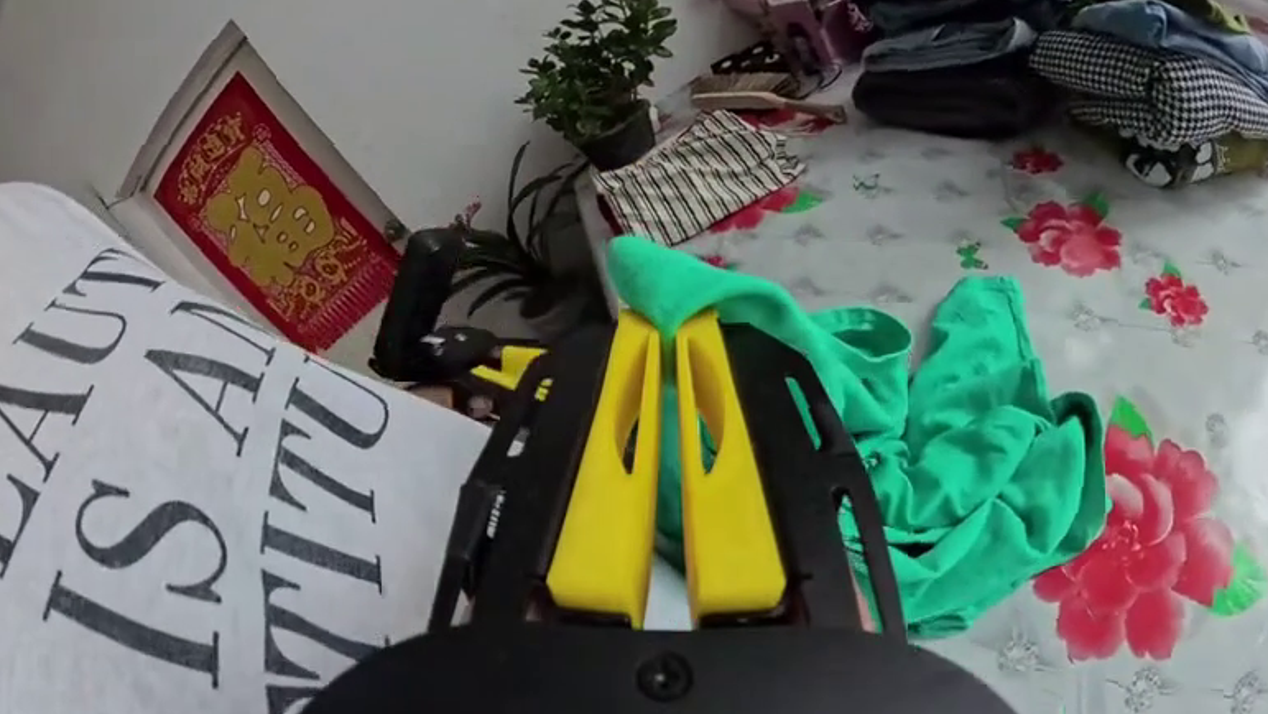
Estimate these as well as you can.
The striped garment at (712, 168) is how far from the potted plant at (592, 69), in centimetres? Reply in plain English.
39.5cm
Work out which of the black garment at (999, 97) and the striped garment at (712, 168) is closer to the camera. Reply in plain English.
It's the black garment.
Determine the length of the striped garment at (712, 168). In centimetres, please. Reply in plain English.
I'd put the striped garment at (712, 168) at 34.2cm.
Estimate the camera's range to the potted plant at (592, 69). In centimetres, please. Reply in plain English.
Somewhere near 95.6cm.
